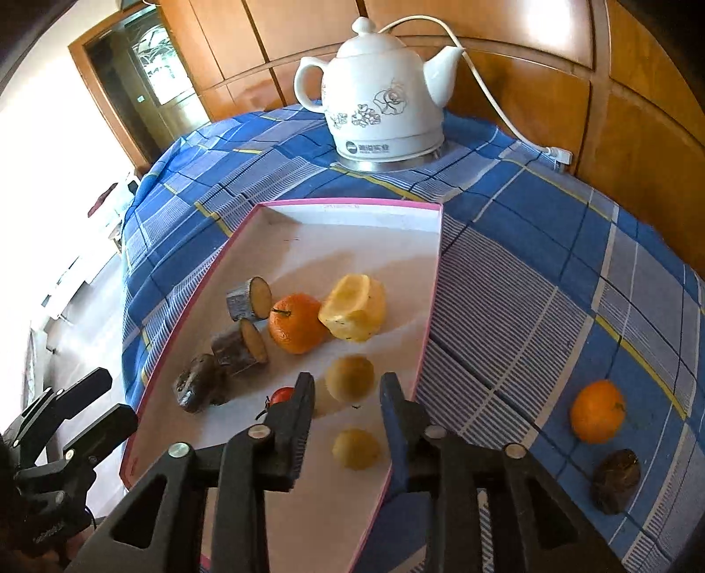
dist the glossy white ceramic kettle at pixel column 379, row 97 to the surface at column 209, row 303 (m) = 0.269
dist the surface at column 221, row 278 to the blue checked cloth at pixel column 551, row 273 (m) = 0.295
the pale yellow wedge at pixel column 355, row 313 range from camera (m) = 0.154
